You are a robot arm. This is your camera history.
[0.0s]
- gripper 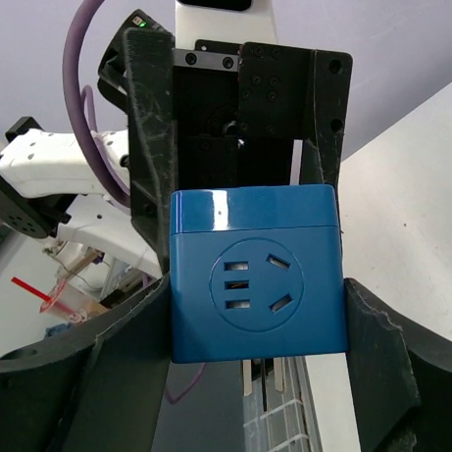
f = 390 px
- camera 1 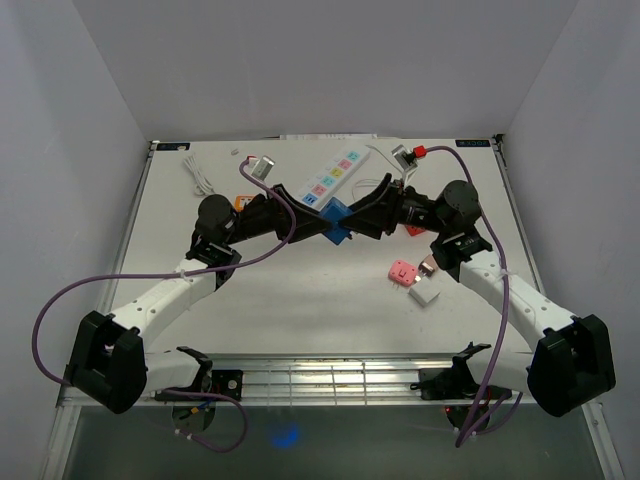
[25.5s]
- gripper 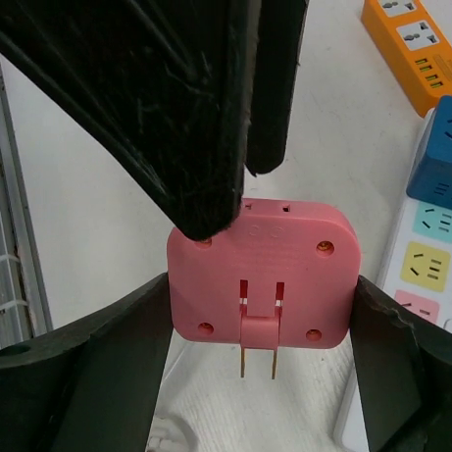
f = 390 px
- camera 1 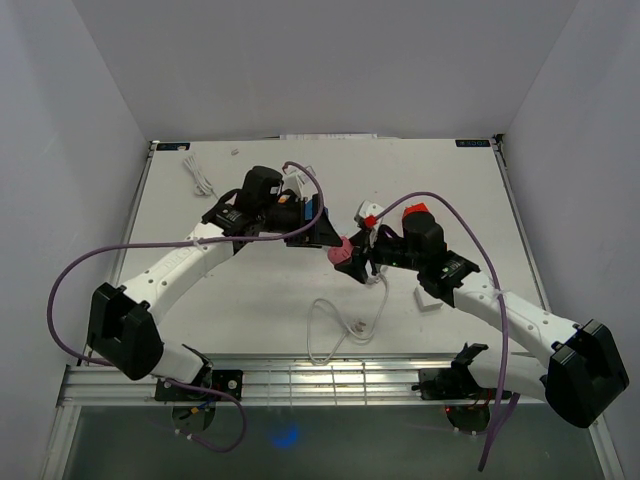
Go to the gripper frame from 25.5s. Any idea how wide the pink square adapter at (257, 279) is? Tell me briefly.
Close to 6.4 cm.
